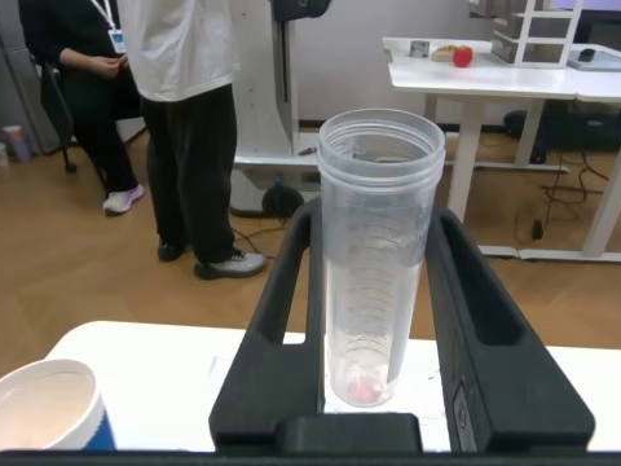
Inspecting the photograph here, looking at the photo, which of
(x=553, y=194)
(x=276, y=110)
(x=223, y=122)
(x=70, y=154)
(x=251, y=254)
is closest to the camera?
(x=223, y=122)

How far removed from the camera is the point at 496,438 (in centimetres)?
6.9

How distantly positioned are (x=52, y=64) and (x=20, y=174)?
0.927 meters

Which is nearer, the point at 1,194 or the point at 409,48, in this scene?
the point at 409,48

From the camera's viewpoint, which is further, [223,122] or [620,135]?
[620,135]

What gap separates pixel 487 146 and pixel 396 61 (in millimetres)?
1416

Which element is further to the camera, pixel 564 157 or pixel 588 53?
pixel 564 157

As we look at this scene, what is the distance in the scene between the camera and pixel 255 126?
6.171ft

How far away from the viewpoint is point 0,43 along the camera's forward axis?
2.431 m

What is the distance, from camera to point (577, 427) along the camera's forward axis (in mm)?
68

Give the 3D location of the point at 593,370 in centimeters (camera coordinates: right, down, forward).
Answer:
(27.3, 13.3, 38.4)

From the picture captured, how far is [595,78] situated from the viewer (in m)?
1.441

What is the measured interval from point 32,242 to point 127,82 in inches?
33.60

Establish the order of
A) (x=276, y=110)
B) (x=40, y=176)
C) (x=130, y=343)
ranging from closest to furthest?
(x=130, y=343)
(x=276, y=110)
(x=40, y=176)

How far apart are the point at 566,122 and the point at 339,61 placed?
159.2cm

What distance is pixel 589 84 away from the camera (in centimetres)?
136.8

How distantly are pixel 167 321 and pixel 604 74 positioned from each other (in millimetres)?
1851

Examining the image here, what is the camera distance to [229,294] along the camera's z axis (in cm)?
158.6

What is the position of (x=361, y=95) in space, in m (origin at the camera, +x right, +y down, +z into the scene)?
(0.386, -1.031, 3.101)

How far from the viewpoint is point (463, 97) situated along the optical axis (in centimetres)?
140.4

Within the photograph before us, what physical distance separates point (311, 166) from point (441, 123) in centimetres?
171.0

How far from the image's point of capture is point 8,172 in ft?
8.493

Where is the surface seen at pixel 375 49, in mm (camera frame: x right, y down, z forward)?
(463, -1290, 2904)
